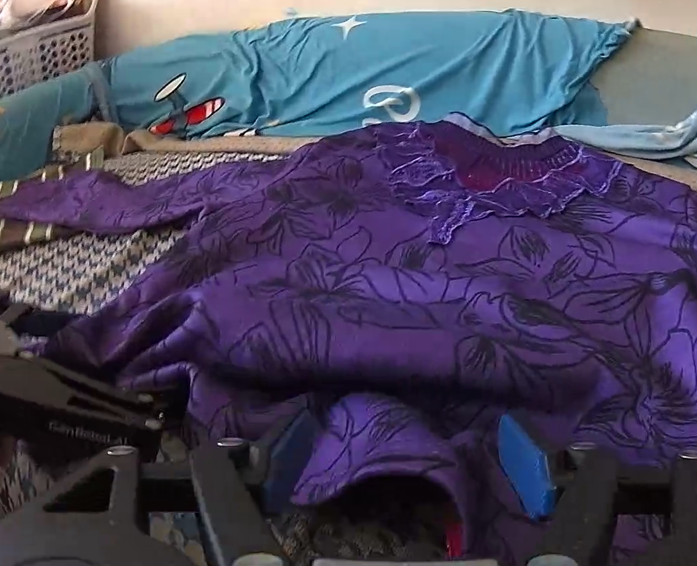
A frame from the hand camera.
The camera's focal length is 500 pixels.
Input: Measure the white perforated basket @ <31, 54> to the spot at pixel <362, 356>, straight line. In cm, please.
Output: Roughly 92.3 centimetres.
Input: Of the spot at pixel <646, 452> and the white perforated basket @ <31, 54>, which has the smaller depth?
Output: The spot at pixel <646, 452>.
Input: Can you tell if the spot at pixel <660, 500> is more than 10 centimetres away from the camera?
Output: Nope.
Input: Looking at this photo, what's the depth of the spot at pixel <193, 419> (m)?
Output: Roughly 0.235 metres.
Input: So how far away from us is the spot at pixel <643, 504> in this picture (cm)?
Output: Roughly 7.3 centimetres.
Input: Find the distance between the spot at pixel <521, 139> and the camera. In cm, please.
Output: Roughly 48.1 centimetres.
